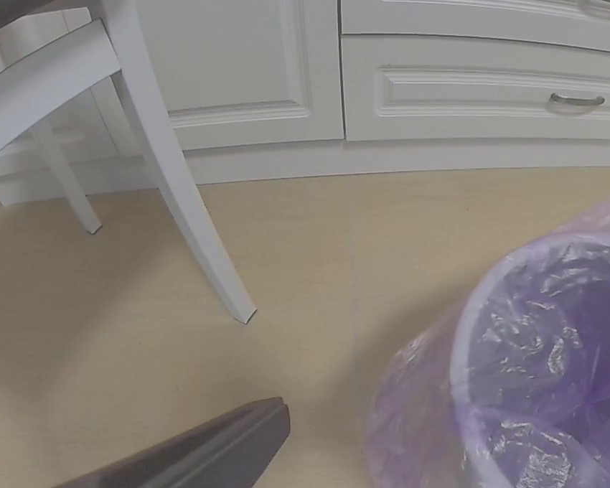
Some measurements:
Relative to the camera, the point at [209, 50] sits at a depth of 51 cm.
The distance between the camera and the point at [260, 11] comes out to 46 cm.
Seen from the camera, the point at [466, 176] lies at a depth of 64 cm.
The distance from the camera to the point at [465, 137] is 58 cm.
